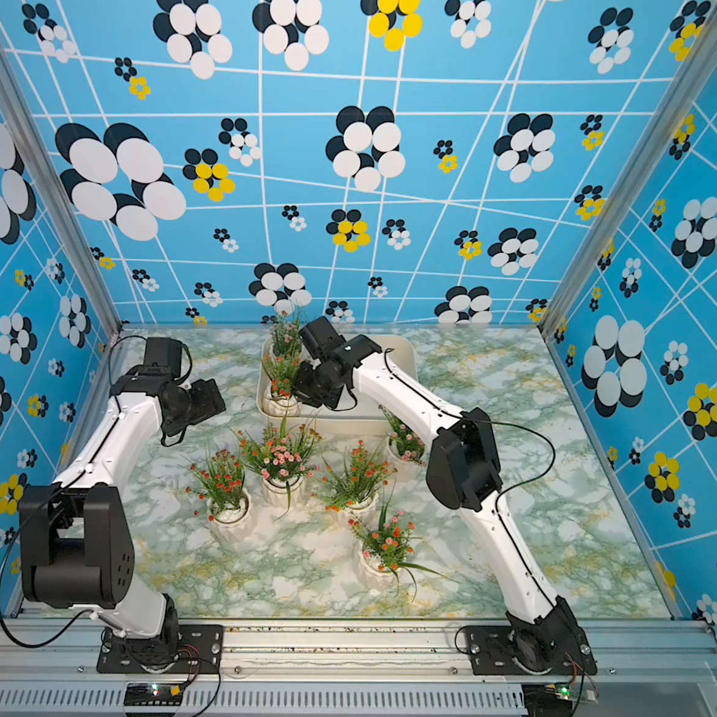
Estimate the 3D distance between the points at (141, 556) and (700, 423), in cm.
103.7
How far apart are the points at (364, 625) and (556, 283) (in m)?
0.931
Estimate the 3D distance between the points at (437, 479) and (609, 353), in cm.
66.0
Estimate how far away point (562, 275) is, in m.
1.134
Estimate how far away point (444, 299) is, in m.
1.209
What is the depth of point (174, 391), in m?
0.680
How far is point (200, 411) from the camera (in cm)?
80.7
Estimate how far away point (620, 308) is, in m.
0.993
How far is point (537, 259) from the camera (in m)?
1.100
